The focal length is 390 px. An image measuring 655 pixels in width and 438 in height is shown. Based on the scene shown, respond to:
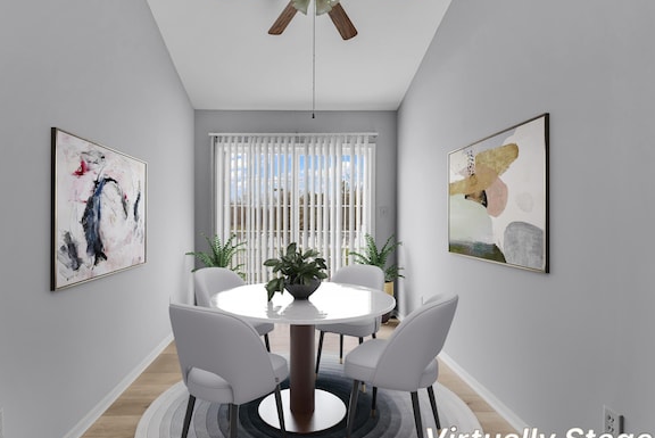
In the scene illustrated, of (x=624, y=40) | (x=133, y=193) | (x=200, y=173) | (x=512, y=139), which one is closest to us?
(x=624, y=40)

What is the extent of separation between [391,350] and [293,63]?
3.08 m

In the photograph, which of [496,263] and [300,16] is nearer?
[496,263]

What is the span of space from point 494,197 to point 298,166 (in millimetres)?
2663

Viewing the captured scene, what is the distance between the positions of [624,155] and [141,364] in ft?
11.0

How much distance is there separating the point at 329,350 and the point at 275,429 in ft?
4.62

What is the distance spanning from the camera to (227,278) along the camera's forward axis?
303 centimetres

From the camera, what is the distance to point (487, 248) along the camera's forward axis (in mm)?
2632

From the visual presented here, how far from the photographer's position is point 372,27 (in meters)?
3.47

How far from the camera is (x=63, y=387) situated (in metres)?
2.01

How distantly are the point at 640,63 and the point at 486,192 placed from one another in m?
1.28

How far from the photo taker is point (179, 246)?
4.14 meters

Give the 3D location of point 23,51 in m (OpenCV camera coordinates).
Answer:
(-1.36, -0.75, 1.68)

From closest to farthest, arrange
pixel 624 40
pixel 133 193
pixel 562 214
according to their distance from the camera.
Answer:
pixel 624 40 < pixel 562 214 < pixel 133 193

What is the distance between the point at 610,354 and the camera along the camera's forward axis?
5.36ft

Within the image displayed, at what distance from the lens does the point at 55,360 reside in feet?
6.38

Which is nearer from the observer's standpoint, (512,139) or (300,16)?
(512,139)

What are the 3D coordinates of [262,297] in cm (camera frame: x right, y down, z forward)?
(-40, 48, 236)

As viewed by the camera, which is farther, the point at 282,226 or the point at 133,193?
the point at 282,226

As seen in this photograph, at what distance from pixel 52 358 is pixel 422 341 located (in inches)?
72.8

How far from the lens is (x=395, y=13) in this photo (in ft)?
10.9

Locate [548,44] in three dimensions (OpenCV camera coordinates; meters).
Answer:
(1.11, -0.88, 1.99)

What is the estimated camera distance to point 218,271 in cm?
300
